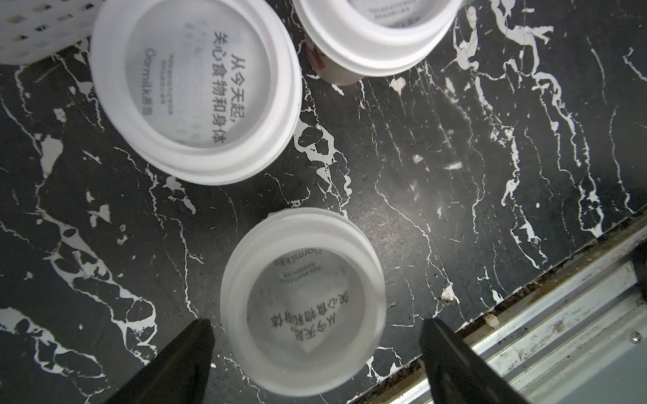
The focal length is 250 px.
- Estimate the real-world distance between the point at (204, 71) and the point at (119, 345). Roughly is fine.
- 175 mm
- Between the point at (204, 71) and the point at (427, 198), which is further from where the shot was taken?
- That's the point at (427, 198).
- is the point at (168, 358) nearer to camera compared to the point at (144, 336)
True or false?
- True
- how far away is the point at (483, 111) from the camera in this shot
Roughly is fine.
- Roughly 186 mm.
